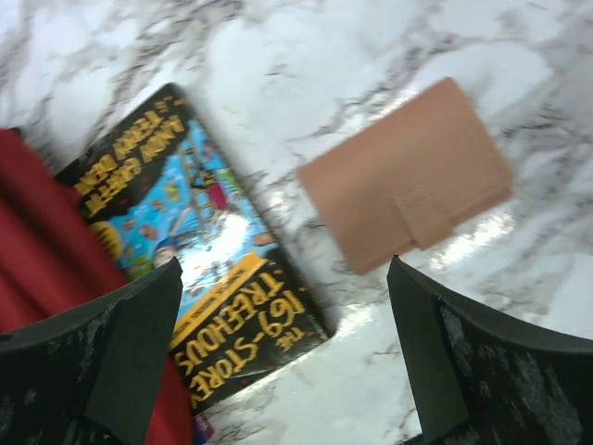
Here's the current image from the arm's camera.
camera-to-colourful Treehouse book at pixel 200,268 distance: 24 cm
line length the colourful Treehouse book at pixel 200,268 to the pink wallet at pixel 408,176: 15 cm
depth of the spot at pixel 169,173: 24 cm
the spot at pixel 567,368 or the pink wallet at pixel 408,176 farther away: the pink wallet at pixel 408,176
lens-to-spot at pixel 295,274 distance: 24 cm
